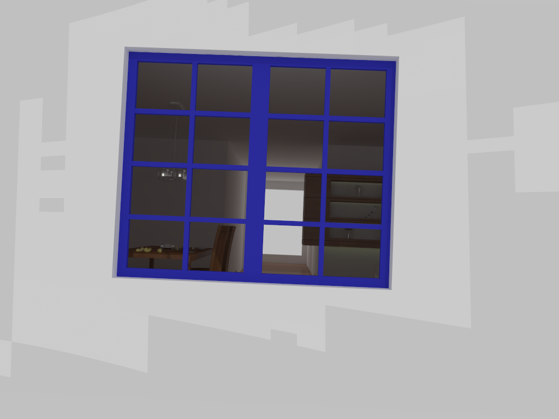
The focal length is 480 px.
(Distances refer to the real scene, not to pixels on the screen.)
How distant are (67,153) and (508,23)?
2826 millimetres

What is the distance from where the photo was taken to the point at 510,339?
290 cm

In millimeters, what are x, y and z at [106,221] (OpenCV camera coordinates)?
(-1057, 72, 2962)

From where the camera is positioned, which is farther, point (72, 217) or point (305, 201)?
point (305, 201)

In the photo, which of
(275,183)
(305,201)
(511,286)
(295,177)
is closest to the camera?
(511,286)

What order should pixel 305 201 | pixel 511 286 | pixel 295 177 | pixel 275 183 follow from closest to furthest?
pixel 511 286 < pixel 305 201 < pixel 295 177 < pixel 275 183

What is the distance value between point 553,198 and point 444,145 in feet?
2.38

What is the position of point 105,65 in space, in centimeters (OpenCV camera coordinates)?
(-108, -89, 300)

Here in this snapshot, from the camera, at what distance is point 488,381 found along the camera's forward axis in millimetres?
2891

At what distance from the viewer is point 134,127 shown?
307 cm

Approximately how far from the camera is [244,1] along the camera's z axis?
3003mm

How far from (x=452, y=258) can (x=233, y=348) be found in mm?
1430

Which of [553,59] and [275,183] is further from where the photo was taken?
[275,183]

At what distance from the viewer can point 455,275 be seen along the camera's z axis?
2918mm

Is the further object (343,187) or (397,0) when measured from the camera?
(343,187)

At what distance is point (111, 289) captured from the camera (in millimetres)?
2946

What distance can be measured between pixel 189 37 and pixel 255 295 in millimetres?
1645

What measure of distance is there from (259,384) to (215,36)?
2.15m

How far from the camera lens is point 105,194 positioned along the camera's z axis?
2970 millimetres

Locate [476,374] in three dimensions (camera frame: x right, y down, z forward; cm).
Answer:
(118, 99, 289)

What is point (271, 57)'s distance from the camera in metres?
3.07

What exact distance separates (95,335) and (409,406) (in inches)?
76.3

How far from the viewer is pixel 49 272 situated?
2.96m
